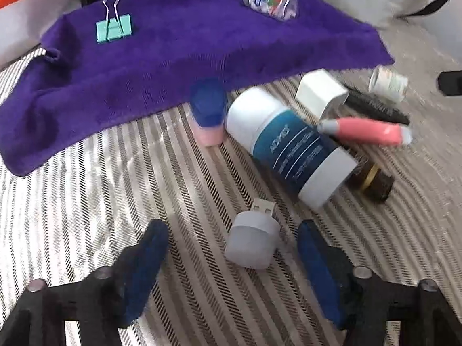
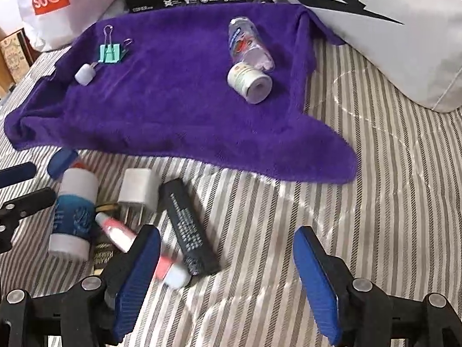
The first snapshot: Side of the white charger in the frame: right.
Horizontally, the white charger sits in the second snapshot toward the left.
